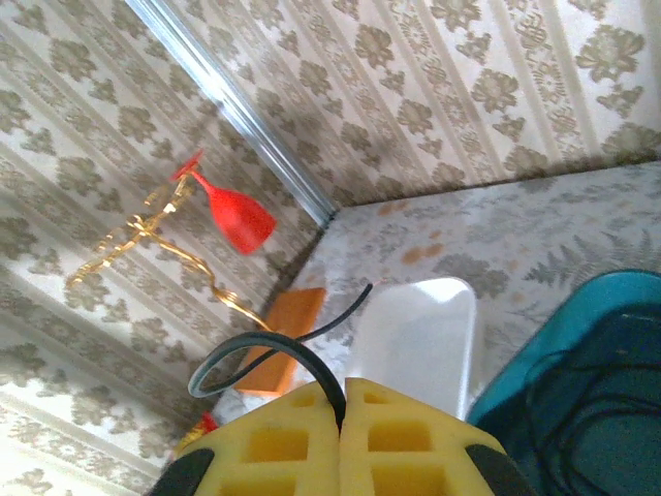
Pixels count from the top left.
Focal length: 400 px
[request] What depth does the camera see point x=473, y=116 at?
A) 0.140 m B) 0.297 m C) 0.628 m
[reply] C
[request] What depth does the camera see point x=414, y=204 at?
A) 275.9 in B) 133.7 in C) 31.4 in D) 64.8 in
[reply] C
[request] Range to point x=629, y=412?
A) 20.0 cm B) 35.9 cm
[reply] B
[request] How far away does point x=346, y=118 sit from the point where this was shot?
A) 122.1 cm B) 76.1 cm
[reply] B
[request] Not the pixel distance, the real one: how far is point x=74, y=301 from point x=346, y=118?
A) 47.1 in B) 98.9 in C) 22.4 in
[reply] C
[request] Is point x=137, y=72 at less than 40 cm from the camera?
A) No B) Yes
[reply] A
